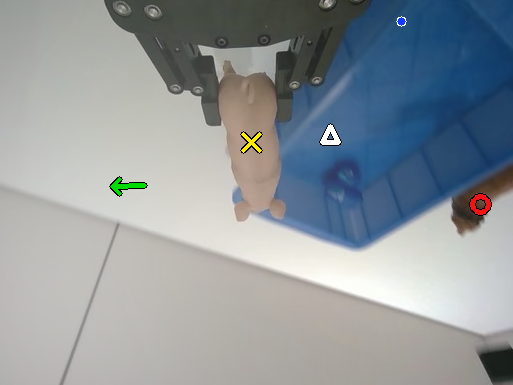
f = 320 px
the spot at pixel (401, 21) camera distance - 7.2 inches
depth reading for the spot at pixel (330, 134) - 13.2 inches
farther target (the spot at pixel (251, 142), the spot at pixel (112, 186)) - the spot at pixel (112, 186)
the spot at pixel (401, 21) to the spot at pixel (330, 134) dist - 6.2 inches
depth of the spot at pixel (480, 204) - 13.5 inches
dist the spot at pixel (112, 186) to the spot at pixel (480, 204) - 17.2 inches
